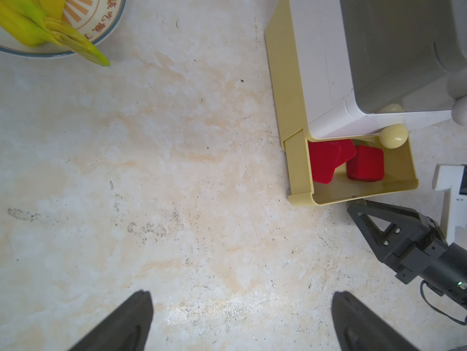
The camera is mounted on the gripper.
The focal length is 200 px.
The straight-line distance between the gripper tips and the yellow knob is 25.3 centimetres.
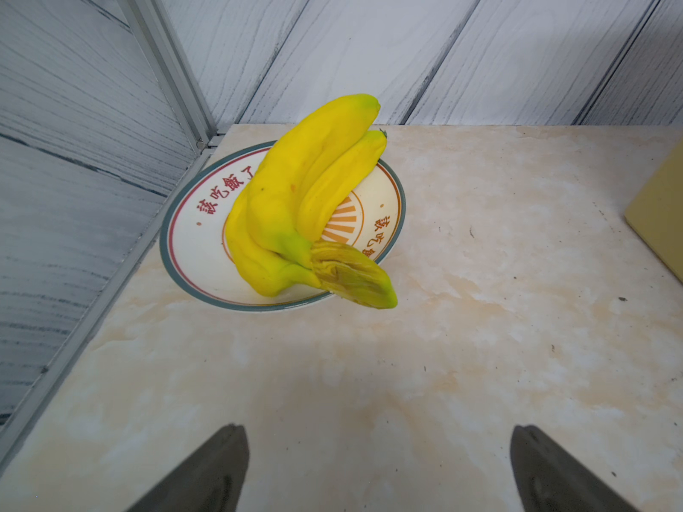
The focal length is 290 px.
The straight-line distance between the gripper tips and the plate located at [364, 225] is 17.5 centimetres.
